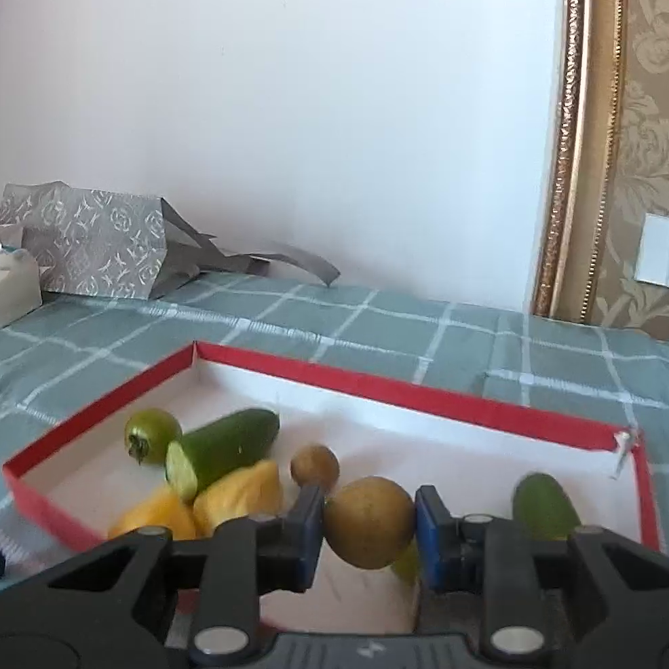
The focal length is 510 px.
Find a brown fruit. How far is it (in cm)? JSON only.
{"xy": [371, 513], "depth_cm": 12.5}
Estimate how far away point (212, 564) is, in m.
0.075
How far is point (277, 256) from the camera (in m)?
0.646
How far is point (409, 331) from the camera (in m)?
0.505
